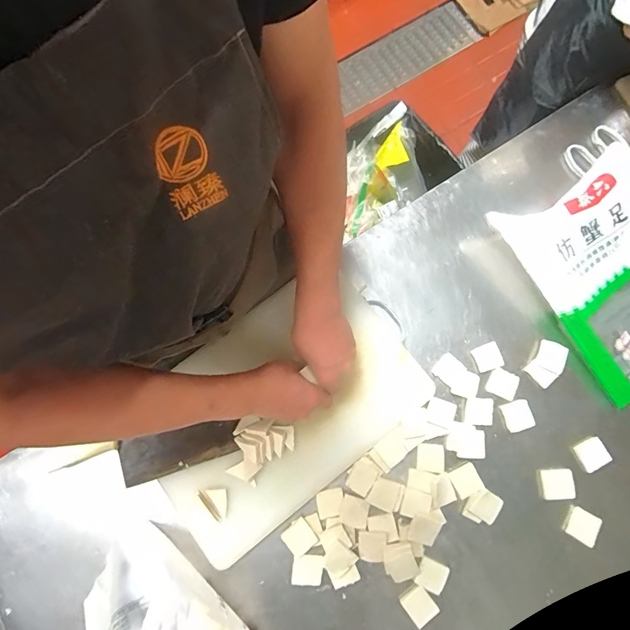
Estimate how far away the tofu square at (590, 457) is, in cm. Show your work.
Endpoints: (583, 440), (601, 468)
Physical size ≈ 5.4 cm
Size in pixels = √((601 − 583)² + (468 − 440)²) = 33 px
Focal length ≈ 370 px
Distance from the camera = focal length × physical size / size in pixels = 370 × 5.4 / 33 = 60.5 cm
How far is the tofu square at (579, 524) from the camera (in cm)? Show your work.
Endpoints: (566, 517), (598, 536)
Physical size ≈ 5.8 cm
Size in pixels = √((598 − 566)² + (536 − 517)²) = 37 px
Distance from the camera = focal length × physical size / size in pixels = 370 × 5.8 / 37 = 58.0 cm
